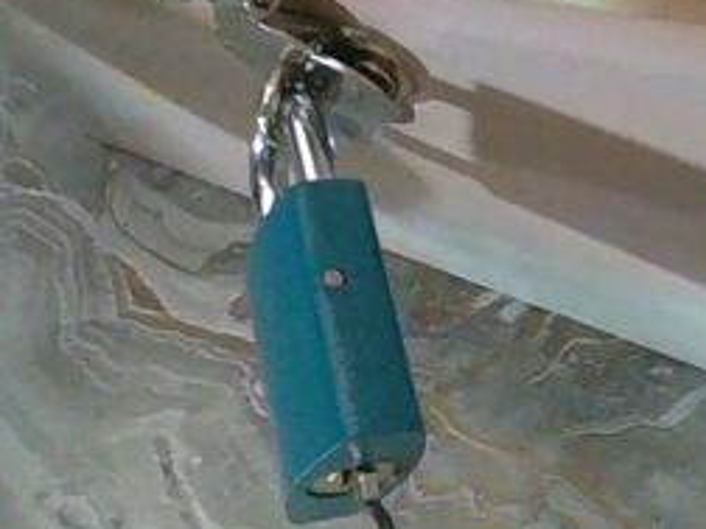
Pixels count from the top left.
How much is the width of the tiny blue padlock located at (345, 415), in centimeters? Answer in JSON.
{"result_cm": 1.2}
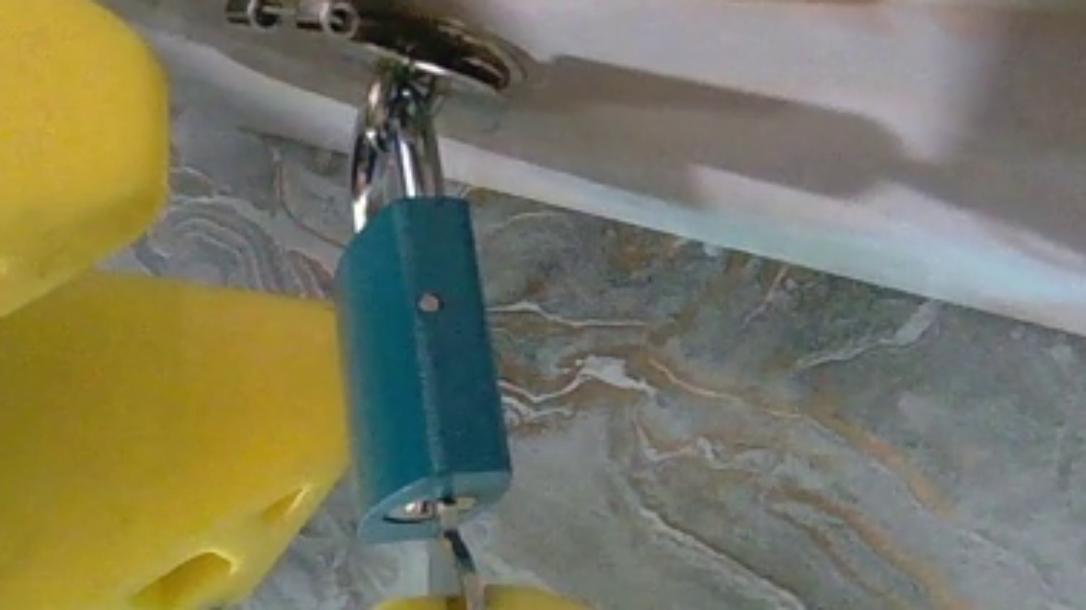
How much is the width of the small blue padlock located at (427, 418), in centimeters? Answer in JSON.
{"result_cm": 1.2}
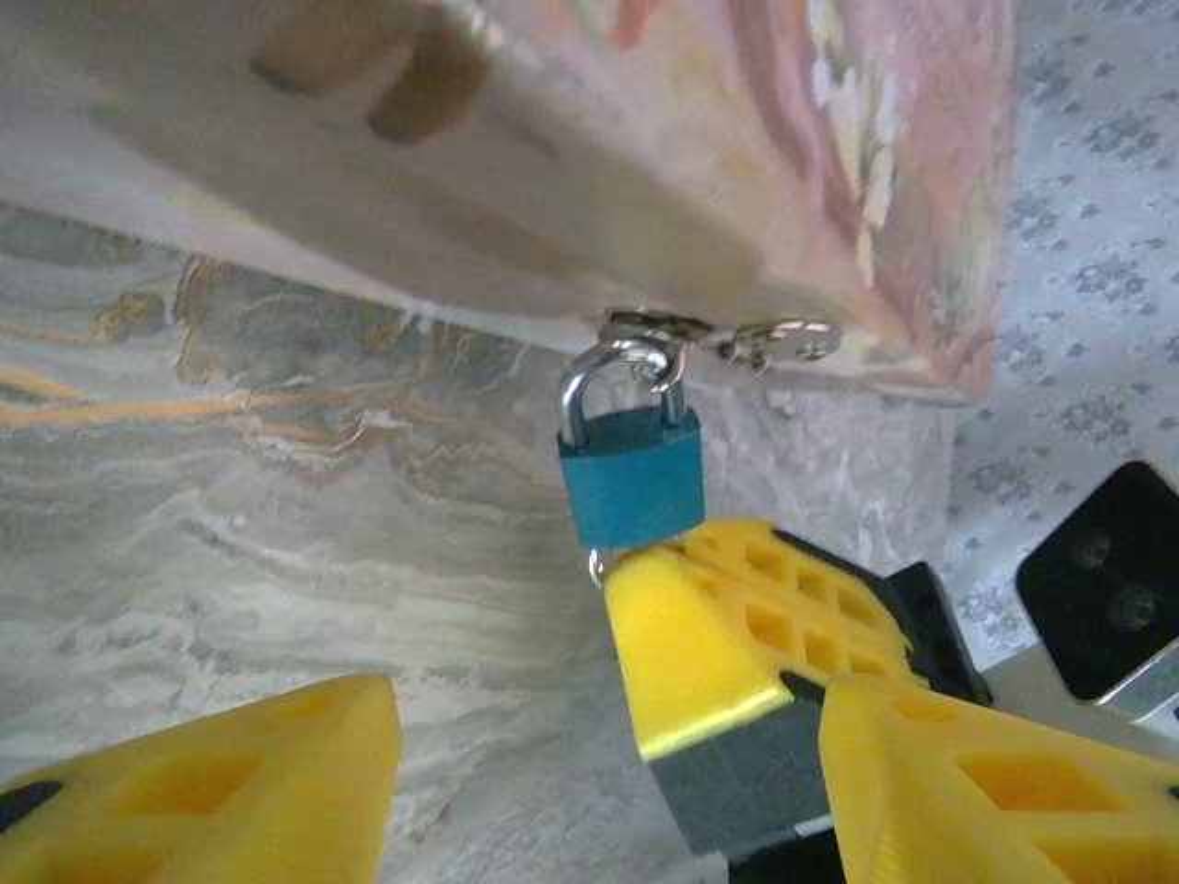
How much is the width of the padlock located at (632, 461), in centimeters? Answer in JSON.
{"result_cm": 2.3}
